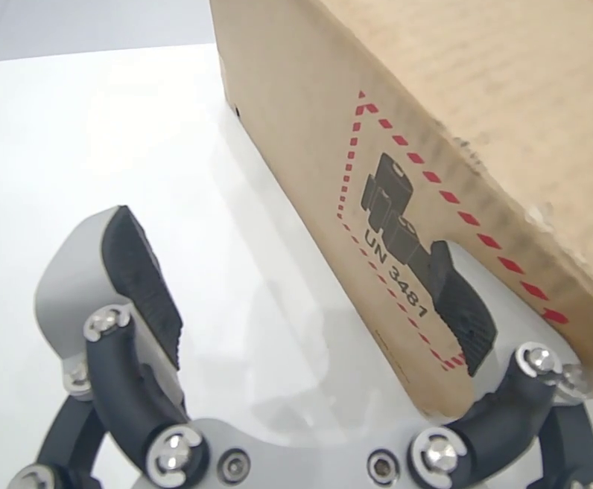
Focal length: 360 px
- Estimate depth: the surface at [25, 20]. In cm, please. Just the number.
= 138.1
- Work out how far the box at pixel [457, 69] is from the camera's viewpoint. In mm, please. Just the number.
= 102
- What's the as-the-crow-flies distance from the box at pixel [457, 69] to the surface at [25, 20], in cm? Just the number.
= 194.6
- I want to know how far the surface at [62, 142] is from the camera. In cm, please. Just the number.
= 29.6
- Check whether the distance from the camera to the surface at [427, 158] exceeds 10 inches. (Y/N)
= N
